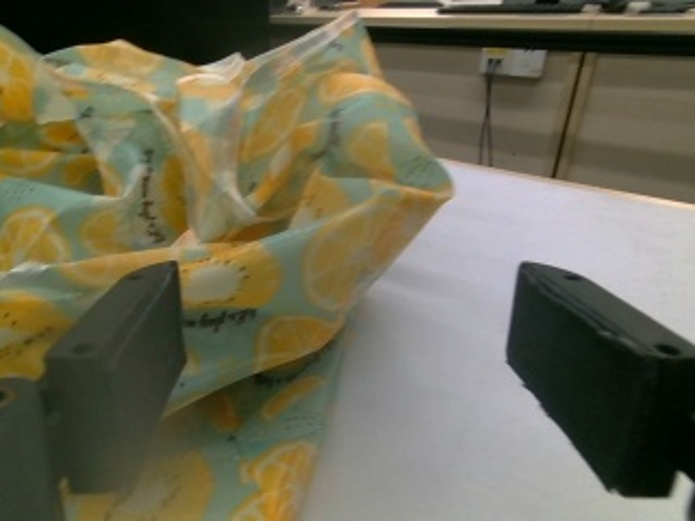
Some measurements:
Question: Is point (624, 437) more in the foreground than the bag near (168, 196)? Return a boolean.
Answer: true

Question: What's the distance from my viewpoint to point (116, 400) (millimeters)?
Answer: ~65 mm

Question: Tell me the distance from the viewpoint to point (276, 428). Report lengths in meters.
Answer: ~0.202 m

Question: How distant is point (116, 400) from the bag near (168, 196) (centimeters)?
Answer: ~18.1 cm

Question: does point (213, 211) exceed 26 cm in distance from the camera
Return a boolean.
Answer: false

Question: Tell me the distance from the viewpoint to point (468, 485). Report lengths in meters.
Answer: ~0.197 m

